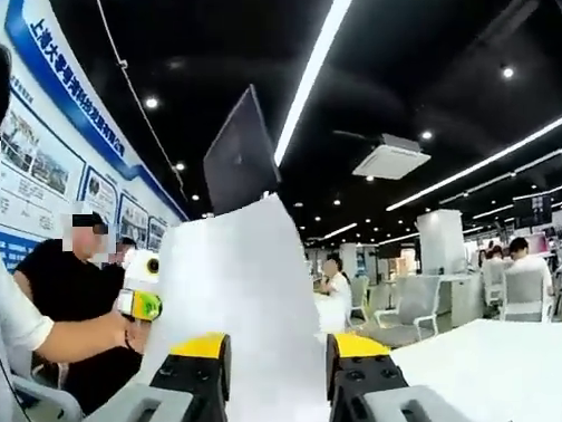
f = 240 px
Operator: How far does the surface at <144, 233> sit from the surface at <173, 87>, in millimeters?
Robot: 2145 millimeters.
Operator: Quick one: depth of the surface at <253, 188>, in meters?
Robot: 0.779 meters.
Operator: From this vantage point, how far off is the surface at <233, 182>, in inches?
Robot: 35.6 inches.
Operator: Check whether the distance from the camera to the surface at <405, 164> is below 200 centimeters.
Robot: No.
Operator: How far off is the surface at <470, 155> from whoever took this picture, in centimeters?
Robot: 309.4 centimeters.
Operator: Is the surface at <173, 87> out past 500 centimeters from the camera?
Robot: No.
